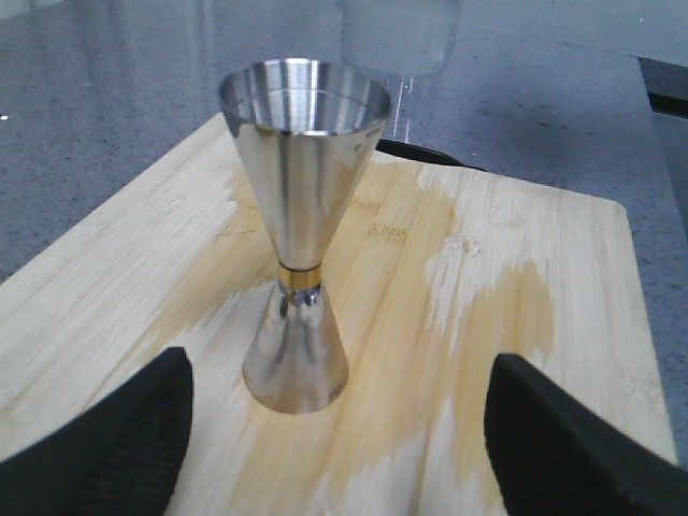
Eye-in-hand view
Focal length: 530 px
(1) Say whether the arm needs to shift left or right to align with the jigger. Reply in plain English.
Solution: Left, as far as I can tell.
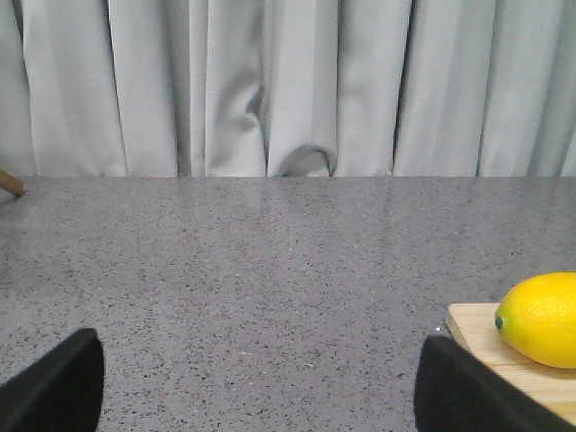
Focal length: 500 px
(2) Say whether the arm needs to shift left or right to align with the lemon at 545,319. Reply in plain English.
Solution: Right, as far as I can tell.
